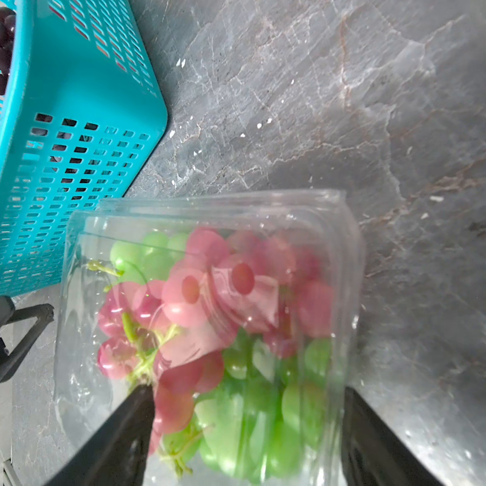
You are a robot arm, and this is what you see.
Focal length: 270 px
Operator: From the wrist camera, does the teal basket at x=56, y=144 show up left or right of the gripper?
Robot: Hmm, left.
Operator: From the camera, how far is the teal basket at x=56, y=144?
Robot: Around 17.7 centimeters.
Operator: In the wrist camera's image, what's the vertical gap between the teal basket at x=56, y=144 and the gripper's pointing direction?
Robot: Jog 6.3 centimeters up.
